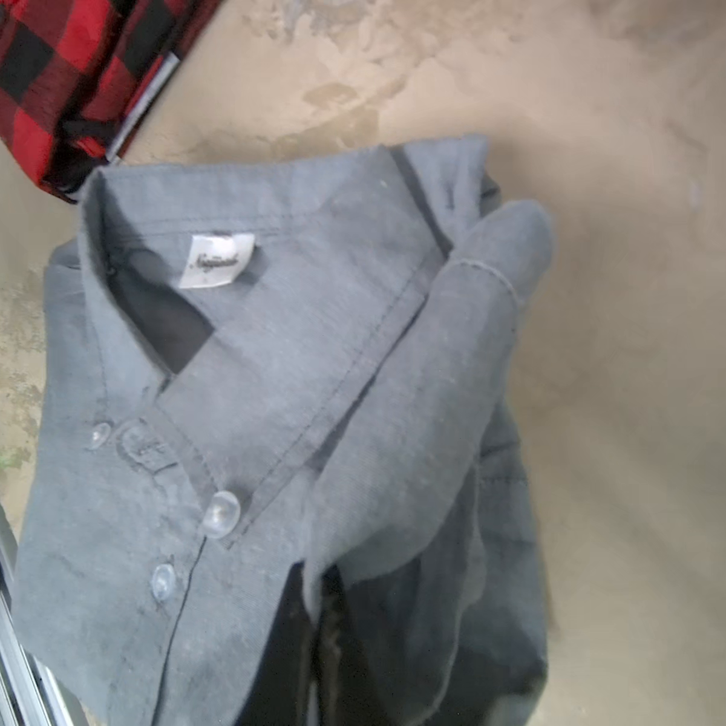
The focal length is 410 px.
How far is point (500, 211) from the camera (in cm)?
11.2
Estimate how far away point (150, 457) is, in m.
0.168
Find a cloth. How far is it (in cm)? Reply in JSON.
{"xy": [304, 389], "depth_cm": 12.8}
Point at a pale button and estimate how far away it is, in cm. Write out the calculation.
Position in the image: (224, 510)
Endpoints: (211, 537), (232, 493)
Size in pixels = √((232 − 211)² + (537 − 493)²) = 49 px
Actual size ≈ 1.5 cm
Depth = focal length × actual size / size in pixels = 410 × 1.5 / 49 = 12.6 cm
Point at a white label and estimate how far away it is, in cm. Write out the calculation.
Position in the image: (219, 253)
Endpoints: (215, 235), (217, 286)
Size in pixels = √((217 − 215)² + (286 − 235)²) = 51 px
Actual size ≈ 2.0 cm
Depth = focal length × actual size / size in pixels = 410 × 2.0 / 51 = 16.1 cm
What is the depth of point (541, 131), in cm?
15.9
